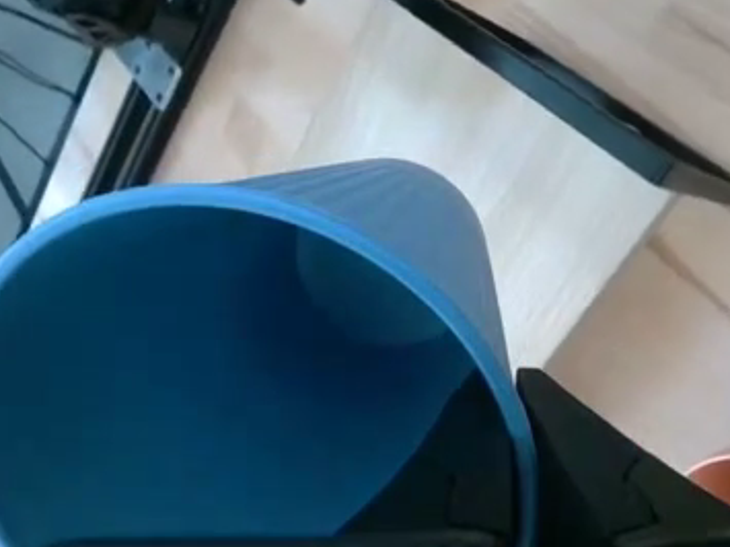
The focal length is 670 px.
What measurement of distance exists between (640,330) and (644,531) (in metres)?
0.379

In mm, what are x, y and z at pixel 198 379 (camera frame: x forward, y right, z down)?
(145, -34, 22)

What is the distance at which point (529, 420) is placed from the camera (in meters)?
0.084

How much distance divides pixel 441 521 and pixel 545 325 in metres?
0.242

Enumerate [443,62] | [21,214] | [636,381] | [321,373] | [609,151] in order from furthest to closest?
[21,214]
[636,381]
[443,62]
[609,151]
[321,373]

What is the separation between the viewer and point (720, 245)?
371 mm

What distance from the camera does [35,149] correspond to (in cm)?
278.4

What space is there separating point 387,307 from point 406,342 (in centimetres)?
1.1

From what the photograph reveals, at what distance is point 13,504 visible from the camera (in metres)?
0.105

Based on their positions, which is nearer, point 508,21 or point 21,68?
point 508,21

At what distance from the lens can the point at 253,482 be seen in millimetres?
138

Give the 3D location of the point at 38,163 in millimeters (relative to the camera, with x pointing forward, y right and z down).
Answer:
(2781, -1264, -429)

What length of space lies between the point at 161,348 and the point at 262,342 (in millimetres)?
31

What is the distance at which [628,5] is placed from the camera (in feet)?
1.354

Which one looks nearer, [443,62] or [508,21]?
[443,62]

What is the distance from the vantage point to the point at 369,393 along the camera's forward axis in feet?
0.555

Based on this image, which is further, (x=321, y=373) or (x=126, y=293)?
(x=321, y=373)

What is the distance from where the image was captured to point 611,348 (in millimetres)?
414

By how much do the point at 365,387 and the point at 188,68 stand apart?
0.600m

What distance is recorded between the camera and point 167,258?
13.4 centimetres

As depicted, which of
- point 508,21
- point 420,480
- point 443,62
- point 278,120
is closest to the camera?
point 420,480

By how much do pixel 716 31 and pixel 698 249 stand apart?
131 millimetres

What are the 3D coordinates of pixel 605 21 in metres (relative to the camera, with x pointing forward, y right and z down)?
(0.423, 0.158, -0.166)
